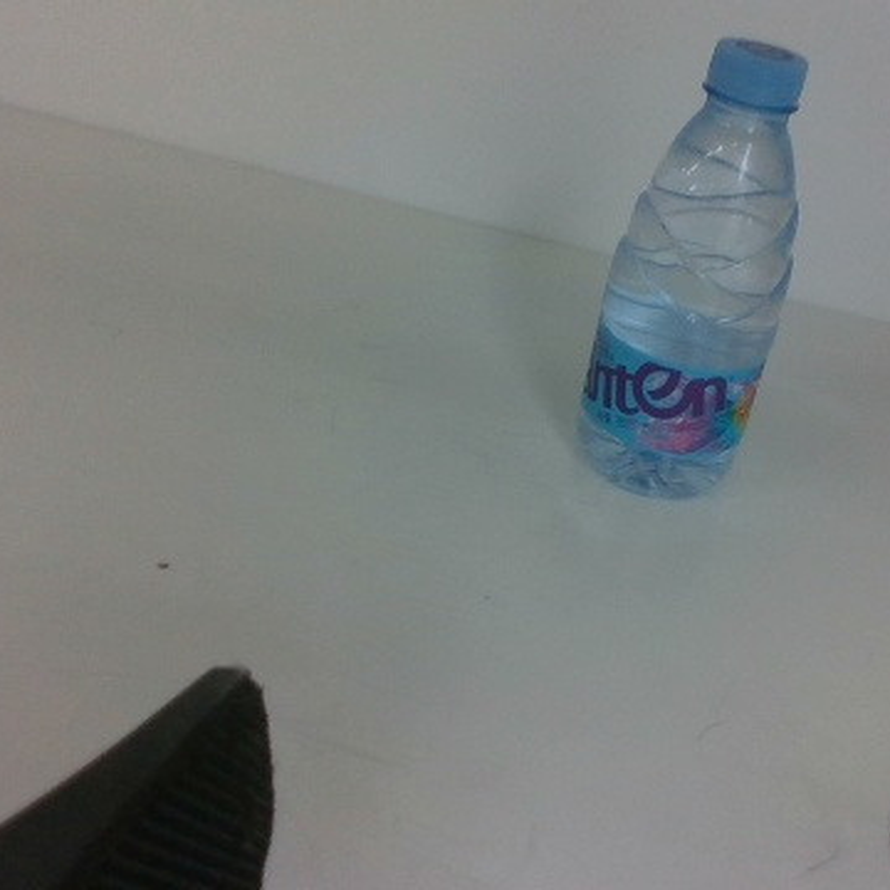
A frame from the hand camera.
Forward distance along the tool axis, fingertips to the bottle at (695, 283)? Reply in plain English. 0.277 m in the pointing direction.
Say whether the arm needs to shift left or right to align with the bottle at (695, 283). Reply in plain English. Right, that's it.
